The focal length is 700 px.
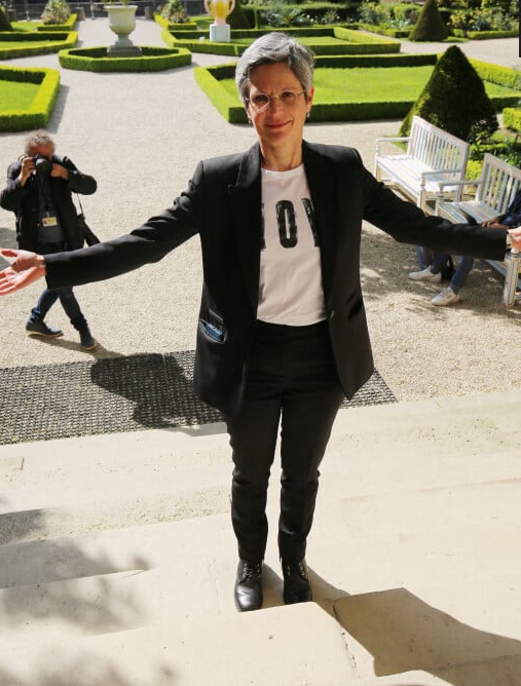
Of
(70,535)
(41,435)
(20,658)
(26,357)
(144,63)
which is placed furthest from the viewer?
(144,63)

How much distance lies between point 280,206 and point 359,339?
0.55 m

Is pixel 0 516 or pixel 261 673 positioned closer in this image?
pixel 261 673

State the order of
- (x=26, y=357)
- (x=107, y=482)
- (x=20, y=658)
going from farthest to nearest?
(x=26, y=357) → (x=107, y=482) → (x=20, y=658)

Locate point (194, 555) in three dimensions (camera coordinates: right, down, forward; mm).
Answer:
(-281, 908, 2960)

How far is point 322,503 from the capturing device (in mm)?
3251

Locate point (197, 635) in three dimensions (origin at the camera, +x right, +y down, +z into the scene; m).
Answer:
(-0.19, 0.89, 2.11)

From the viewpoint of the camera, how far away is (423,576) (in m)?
2.56

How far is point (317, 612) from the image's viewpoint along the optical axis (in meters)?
2.25

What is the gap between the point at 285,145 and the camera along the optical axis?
7.21 ft

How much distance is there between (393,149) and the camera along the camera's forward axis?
1226 centimetres

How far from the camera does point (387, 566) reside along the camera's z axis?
2.65 metres

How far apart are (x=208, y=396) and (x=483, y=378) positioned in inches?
143

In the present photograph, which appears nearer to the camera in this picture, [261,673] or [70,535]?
[261,673]

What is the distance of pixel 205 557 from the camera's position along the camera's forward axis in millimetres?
2895

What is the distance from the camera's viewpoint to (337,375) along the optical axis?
238 cm

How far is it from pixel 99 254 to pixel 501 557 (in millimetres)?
1836

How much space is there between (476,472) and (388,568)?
1.12 meters

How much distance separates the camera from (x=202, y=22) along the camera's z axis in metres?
35.4

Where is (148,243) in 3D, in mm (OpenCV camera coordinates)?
(-374, -331, 2338)

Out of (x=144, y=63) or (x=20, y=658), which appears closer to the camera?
(x=20, y=658)

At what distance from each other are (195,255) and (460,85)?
5.47m

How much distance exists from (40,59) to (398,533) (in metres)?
25.3
